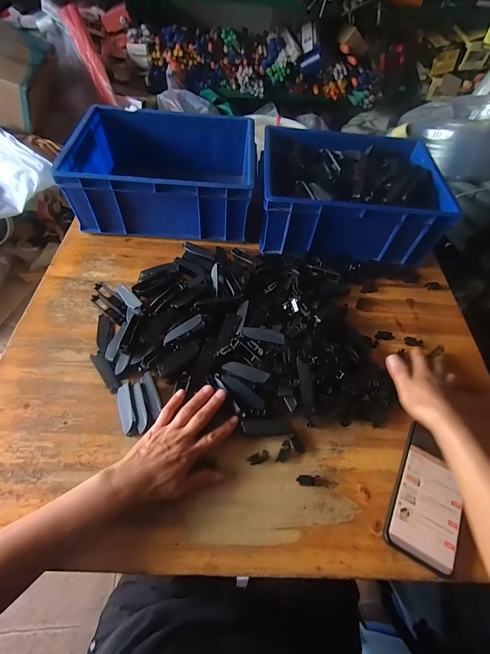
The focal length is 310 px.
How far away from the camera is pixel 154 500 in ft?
1.131

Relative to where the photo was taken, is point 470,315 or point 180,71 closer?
point 470,315

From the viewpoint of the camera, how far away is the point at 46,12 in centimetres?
134.8

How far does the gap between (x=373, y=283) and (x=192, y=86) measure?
1.577m

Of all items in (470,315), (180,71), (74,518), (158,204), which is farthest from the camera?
(180,71)

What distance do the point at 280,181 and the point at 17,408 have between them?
1.776 feet

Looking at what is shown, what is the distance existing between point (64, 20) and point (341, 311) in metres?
1.774

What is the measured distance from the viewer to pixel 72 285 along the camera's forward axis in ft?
1.785

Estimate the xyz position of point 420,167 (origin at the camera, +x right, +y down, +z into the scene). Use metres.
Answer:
(0.351, -0.319, 0.627)

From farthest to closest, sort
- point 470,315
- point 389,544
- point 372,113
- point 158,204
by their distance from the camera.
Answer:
point 372,113
point 470,315
point 158,204
point 389,544

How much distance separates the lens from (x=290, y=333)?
46.7 centimetres

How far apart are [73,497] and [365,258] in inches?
23.03

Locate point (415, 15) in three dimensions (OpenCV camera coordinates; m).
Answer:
(0.786, -1.432, 1.446)

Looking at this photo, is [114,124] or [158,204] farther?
[114,124]

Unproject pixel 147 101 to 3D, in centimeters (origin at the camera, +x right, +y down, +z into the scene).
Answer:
(-45.5, -104.8, 145.8)

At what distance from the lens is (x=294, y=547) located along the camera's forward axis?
35.4cm

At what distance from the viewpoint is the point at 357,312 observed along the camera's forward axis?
21.52 inches

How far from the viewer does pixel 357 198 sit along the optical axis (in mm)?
559

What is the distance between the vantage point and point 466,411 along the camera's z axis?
43.3cm

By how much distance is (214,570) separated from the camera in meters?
0.338

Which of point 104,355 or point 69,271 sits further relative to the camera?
point 69,271

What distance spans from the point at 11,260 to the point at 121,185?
940mm

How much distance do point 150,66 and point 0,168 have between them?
90.8 centimetres
